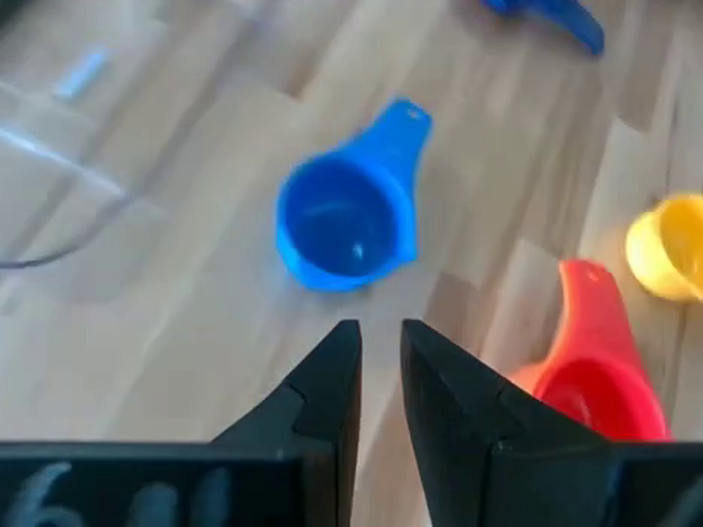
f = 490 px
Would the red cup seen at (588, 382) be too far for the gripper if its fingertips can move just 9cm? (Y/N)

Y

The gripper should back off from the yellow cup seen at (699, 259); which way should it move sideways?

left

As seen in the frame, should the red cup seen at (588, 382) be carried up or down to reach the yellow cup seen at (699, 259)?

up

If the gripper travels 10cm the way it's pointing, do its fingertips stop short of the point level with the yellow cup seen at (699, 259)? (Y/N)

Y

